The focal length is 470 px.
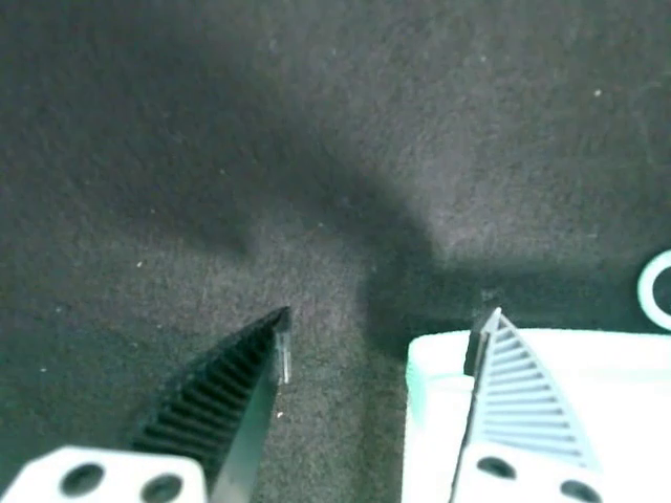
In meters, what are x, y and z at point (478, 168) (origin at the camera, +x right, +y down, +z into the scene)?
(0.044, -0.027, 0.147)

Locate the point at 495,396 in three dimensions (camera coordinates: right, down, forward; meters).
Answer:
(0.033, 0.029, 0.097)

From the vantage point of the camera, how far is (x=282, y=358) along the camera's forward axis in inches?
5.09

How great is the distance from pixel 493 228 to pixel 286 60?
8.2 centimetres

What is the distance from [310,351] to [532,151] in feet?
0.319

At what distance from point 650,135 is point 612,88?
0.73 inches

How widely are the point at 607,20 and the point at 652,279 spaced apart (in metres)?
0.080

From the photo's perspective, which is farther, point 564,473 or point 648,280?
point 648,280

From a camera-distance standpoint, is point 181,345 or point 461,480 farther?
point 181,345

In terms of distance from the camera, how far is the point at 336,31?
5.40 inches

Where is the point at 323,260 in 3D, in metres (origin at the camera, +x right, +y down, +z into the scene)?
(-0.004, 0.001, 0.156)

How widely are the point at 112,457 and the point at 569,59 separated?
14.9 centimetres

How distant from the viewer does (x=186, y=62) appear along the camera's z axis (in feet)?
0.462

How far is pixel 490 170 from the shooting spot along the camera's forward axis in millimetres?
147

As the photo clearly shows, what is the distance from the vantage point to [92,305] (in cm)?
16.6

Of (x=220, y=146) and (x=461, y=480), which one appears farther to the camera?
(x=220, y=146)

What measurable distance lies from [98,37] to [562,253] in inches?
6.18

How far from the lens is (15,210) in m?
0.157

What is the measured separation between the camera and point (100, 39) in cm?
14.0

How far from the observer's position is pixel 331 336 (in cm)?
16.4

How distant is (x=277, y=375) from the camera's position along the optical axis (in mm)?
127
